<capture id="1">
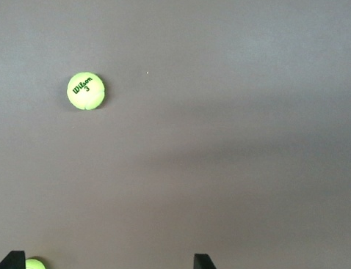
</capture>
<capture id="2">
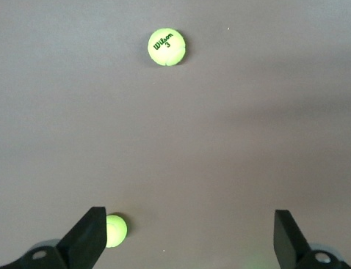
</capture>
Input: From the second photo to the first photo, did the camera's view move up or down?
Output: Up
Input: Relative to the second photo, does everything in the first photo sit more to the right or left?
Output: Left
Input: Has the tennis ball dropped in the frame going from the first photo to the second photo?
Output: No
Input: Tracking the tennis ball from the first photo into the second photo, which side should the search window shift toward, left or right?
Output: Right
